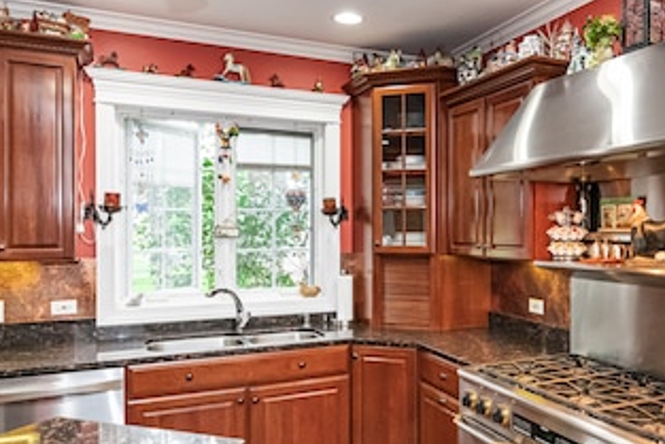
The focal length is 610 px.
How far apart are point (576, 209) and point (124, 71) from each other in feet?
8.73

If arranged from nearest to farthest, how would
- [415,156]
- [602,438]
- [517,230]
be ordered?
[602,438] → [517,230] → [415,156]

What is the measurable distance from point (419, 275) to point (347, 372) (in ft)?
2.49

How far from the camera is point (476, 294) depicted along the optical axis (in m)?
3.80

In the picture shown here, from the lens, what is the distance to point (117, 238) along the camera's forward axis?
150 inches

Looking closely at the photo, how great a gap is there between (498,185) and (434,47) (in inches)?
54.1

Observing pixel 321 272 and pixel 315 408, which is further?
pixel 321 272

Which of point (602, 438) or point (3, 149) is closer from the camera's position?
point (602, 438)

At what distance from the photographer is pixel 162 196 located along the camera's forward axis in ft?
13.3

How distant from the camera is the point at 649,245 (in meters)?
2.36

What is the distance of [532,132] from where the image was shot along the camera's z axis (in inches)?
101

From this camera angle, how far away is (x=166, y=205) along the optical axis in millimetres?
4052

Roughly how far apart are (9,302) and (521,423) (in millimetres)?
2825

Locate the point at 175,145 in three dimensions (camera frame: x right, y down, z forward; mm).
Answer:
(-945, -473, 4076)

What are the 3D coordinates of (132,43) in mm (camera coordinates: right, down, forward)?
(-1141, -1052, 3918)

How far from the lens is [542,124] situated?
2.53 m

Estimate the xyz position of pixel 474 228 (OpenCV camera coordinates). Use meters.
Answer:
(0.84, 0.04, 3.44)

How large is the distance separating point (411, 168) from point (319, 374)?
1.38 m

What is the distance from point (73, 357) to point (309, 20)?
225 cm

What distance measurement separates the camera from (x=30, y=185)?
11.2 feet

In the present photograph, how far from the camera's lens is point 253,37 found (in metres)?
4.09

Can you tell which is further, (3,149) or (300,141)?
(300,141)

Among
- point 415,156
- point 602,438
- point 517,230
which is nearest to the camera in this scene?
point 602,438
